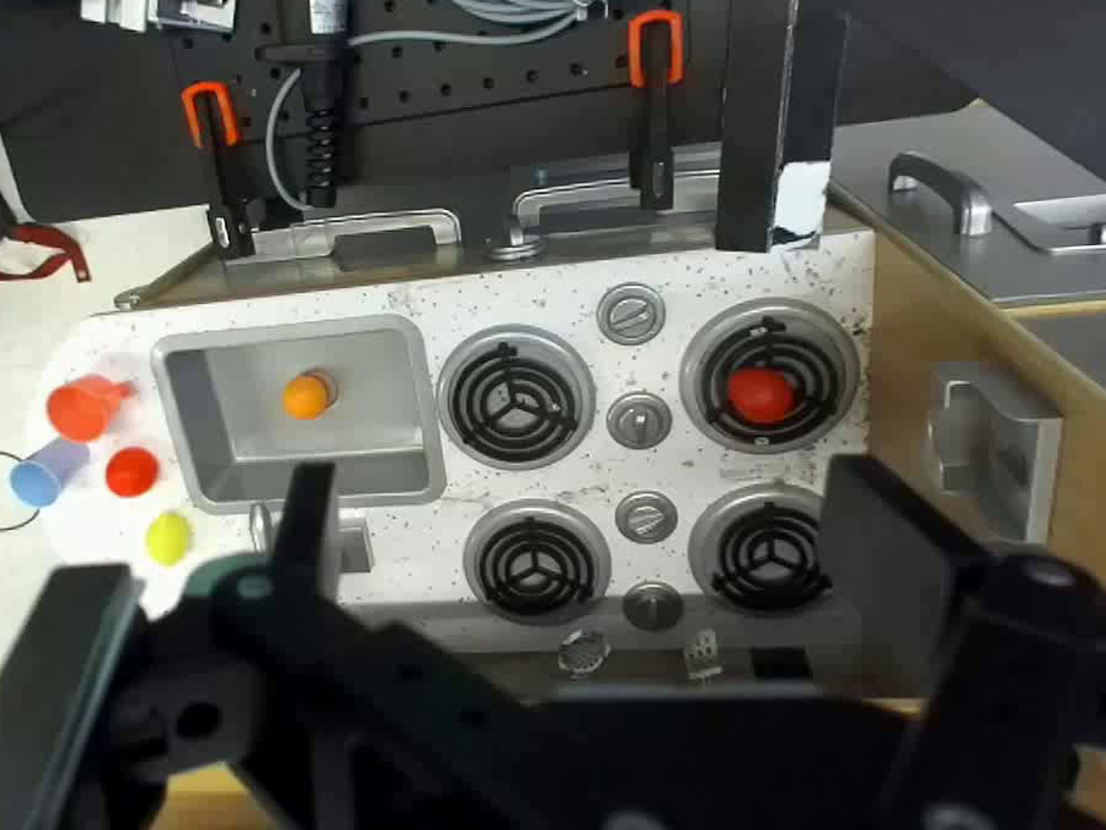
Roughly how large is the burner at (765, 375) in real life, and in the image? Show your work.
Actual size ≈ 13.2 cm
Opposite edges: (683, 375), (857, 375)
Apparent size = 857 - 683 = 174 px
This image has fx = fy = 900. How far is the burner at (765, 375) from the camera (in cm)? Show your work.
Depth = focal length × actual size / apparent size = 900 × 13.2 / 174 = 68.3 cm
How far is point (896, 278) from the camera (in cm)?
64.0
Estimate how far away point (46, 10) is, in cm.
66.5
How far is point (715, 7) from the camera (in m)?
0.556
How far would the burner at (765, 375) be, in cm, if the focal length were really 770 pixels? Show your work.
Depth = focal length × actual size / apparent size = 770 × 13.2 / 174 = 58.4 cm
